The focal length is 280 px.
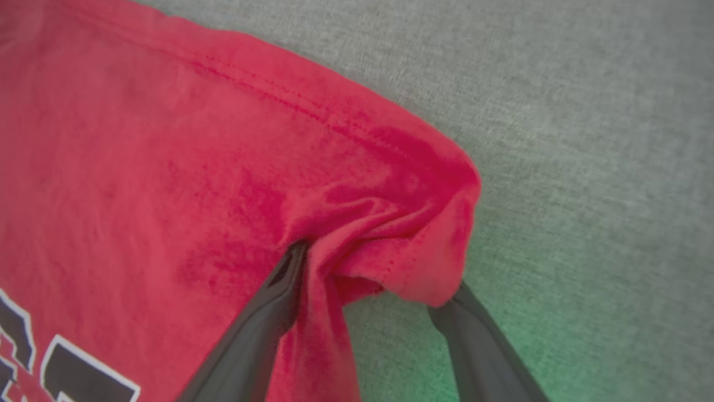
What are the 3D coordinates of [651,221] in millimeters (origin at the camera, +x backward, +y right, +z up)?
(-82, 92, -6)

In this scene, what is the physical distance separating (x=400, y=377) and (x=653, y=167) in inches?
4.15

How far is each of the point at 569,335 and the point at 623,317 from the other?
17 mm

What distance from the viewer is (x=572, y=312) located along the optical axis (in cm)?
8.5

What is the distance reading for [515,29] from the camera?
9.4 cm

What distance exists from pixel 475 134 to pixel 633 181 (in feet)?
0.17

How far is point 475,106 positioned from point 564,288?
6.6 cm

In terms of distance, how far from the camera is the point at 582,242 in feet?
0.28

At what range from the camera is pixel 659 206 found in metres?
0.08

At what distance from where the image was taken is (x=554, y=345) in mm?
85

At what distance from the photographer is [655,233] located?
0.269 ft

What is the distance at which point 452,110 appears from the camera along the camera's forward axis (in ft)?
0.32

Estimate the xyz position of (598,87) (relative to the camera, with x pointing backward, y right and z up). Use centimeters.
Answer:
(-8.8, 8.0, 3.8)

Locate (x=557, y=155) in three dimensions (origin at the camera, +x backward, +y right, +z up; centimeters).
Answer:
(-8.9, 6.6, 1.5)

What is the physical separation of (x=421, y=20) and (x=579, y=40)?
54mm

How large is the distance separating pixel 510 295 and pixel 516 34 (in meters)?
0.09

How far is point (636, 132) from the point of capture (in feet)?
0.28

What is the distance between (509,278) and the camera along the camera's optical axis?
3.52 inches
